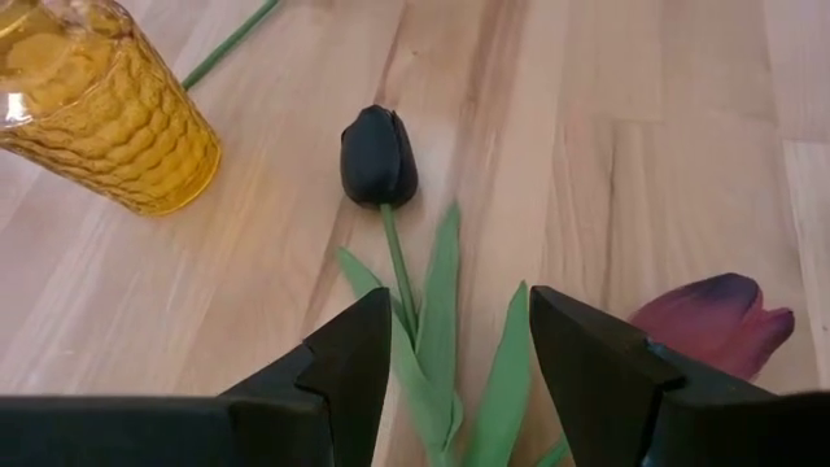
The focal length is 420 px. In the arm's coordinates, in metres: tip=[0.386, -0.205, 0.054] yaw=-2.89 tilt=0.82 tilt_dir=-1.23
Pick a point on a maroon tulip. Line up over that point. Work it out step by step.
Maroon tulip: at (713, 322)
Spot straight below the gripper: (459, 352)
Offset right in the image ≈ 0.075 m
Offset up in the image ≈ 0.000 m
Image right, in the arm's axes = (cos(yaw), sin(yaw)) = (cos(-2.89), sin(-2.89)) = (-0.969, -0.249)
Image up, in the arm's axes = (-sin(yaw), cos(yaw)) = (0.249, -0.969)
Move = offset right × image right + offset up × image up = 0.075 × (-0.969, -0.249) + 0.000 × (0.249, -0.969) = (-0.073, -0.019) m
Target = tip + move = (0.386, -0.205) + (-0.073, -0.019) = (0.313, -0.224) m
Distance to move = √((-0.073)² + (-0.019)²) = 0.075 m
Lined up before moving (within 0.02 m)? 0.075 ≥ 0.02, so no
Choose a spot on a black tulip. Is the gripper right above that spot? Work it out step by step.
Black tulip: at (378, 155)
Spot straight below the gripper: (459, 352)
Offset right in the image ≈ -0.031 m
Offset up in the image ≈ 0.077 m
Image right, in the arm's axes = (cos(yaw), sin(yaw)) = (cos(-2.89), sin(-2.89)) = (-0.969, -0.249)
Image up, in the arm's axes = (-sin(yaw), cos(yaw)) = (0.249, -0.969)
Move = offset right × image right + offset up × image up = -0.031 × (-0.969, -0.249) + 0.077 × (0.249, -0.969) = (0.049, -0.067) m
Target = tip + move = (0.386, -0.205) + (0.049, -0.067) = (0.435, -0.272) m
Distance to move = √(0.049² + (-0.067)²) = 0.083 m
Lined up (within 0.02 m)? 0.083 ≥ 0.02, so no
